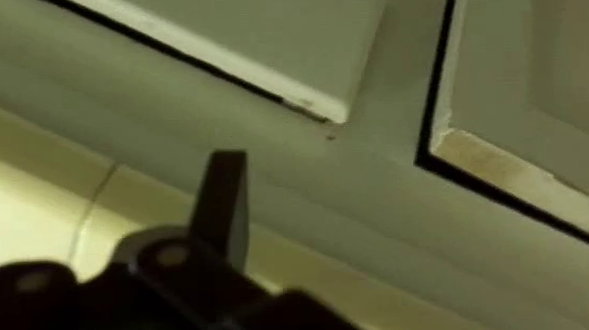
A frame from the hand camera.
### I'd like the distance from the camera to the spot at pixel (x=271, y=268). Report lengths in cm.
27.1 cm, roughly.

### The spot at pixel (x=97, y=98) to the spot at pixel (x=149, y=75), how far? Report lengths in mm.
Around 30 mm, point to point.

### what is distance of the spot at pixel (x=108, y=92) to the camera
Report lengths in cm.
30.5 cm or so.

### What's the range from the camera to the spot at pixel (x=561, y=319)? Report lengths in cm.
Depth: 32.8 cm.

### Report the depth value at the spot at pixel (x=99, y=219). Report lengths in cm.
Its depth is about 26.2 cm.

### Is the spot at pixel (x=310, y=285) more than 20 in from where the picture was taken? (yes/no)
No.

